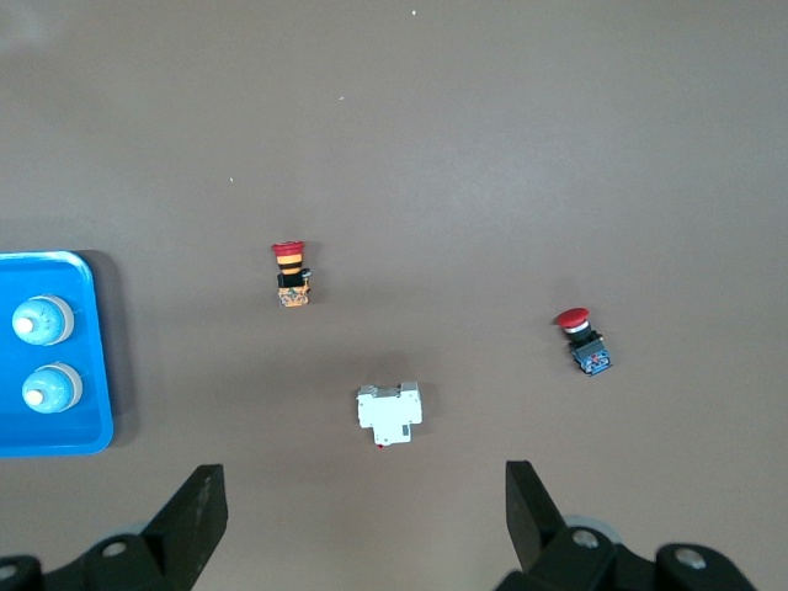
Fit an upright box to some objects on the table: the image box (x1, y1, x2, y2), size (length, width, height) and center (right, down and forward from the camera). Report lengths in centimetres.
1. small toy figure: [557, 308, 612, 376]; [8.1, 3.8, 3.1]; [23.1, 5.5, 58.1] cm

